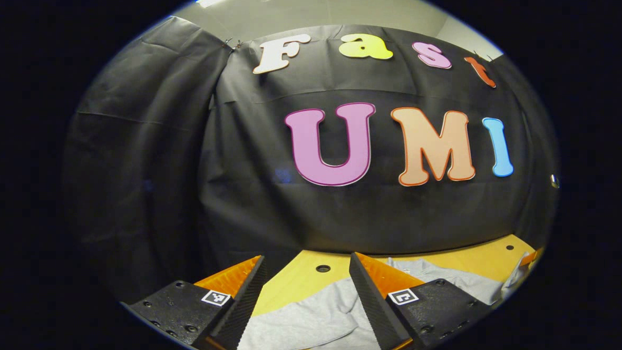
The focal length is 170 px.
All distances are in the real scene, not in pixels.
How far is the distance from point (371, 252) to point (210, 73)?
1154mm

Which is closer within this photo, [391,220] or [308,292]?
[308,292]

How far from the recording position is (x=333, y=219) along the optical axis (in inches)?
23.49

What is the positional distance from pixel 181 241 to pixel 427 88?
1178mm

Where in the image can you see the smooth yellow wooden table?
[477, 258]

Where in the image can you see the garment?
[309,321]

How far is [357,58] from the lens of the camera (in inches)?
20.66

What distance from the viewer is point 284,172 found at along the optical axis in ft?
2.035

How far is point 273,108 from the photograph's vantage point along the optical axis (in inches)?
24.12

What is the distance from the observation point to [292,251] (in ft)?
2.133

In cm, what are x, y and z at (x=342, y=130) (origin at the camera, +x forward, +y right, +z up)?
(55.9, 10.9, 17.6)

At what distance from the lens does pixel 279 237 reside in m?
0.648

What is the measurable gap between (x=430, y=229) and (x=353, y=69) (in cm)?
75.7

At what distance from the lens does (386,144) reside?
1.693ft

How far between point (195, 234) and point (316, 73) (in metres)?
0.910

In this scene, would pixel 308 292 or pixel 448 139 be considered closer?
pixel 308 292

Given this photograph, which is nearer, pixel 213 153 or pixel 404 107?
pixel 404 107

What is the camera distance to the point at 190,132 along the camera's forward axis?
522 mm

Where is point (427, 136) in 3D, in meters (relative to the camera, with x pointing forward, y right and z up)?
(0.468, 0.401, 0.156)
